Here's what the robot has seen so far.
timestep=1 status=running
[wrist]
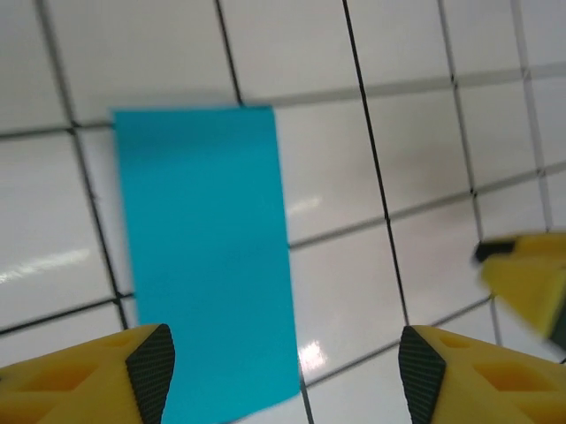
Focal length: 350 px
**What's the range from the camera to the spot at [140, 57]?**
roughly 208 mm

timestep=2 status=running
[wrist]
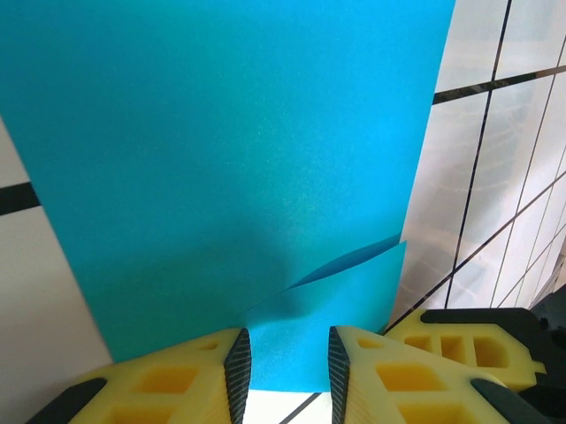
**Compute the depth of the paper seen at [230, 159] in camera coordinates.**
roughly 74 mm

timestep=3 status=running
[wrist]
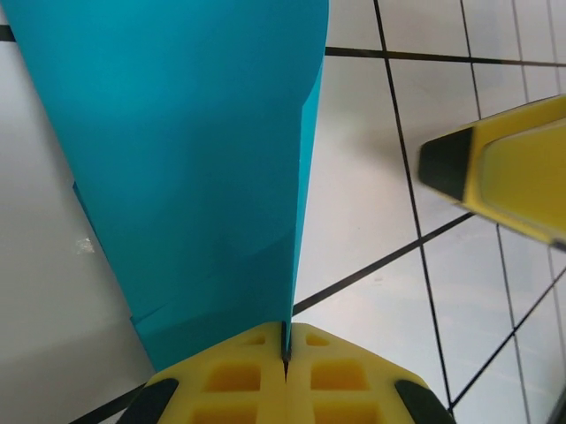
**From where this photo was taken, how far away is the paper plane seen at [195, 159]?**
roughly 104 mm

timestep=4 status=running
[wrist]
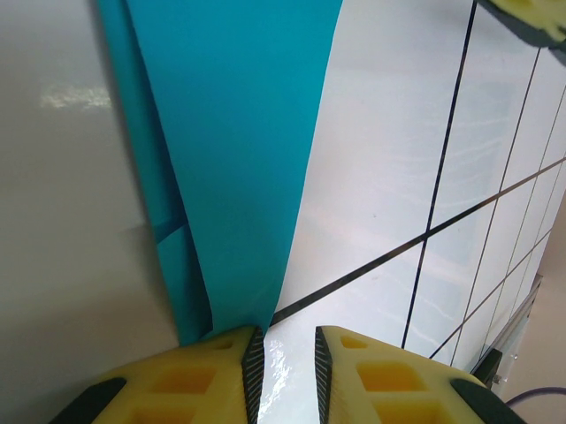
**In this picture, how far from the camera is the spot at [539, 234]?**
roughly 388 mm

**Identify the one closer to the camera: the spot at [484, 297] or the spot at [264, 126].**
the spot at [264, 126]

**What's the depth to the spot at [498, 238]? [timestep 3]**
roughly 252 mm

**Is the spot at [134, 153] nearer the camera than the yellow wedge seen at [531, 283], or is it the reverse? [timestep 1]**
the yellow wedge seen at [531, 283]

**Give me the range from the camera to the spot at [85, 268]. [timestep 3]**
roughly 93 mm

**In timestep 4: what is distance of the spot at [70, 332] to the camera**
roughly 60 mm

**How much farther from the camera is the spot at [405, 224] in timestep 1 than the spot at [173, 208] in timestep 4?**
219 mm

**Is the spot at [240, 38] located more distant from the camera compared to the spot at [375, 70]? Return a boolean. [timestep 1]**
false

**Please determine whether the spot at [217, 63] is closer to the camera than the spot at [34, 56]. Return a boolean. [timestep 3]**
false

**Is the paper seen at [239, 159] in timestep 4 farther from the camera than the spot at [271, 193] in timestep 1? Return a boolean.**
false

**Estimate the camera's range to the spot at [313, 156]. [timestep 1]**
roughly 253 mm

